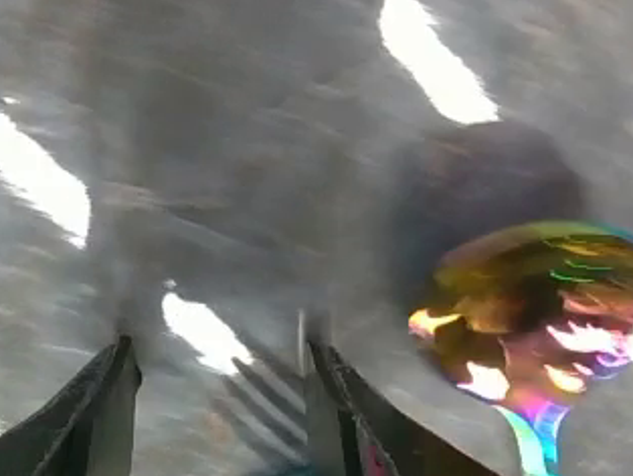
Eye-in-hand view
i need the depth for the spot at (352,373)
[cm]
12.6
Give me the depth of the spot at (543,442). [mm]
159
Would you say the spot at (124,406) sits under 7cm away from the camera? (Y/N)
N
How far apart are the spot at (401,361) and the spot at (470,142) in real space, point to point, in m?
0.045
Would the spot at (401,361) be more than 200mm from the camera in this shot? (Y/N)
N
